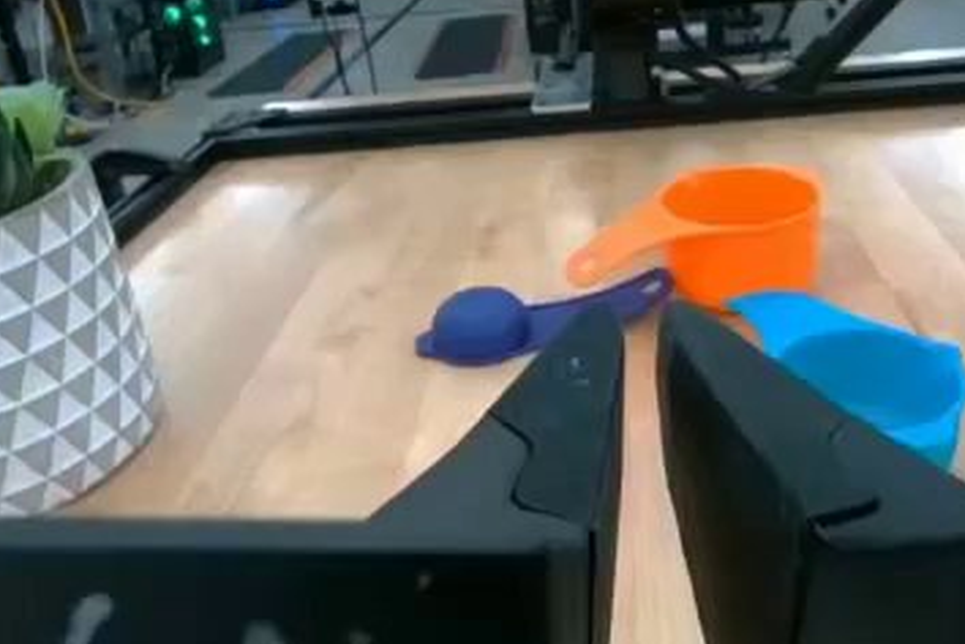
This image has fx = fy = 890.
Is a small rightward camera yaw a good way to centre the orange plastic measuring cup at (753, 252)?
yes
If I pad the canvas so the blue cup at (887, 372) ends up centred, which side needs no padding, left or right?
left
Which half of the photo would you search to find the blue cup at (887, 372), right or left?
right
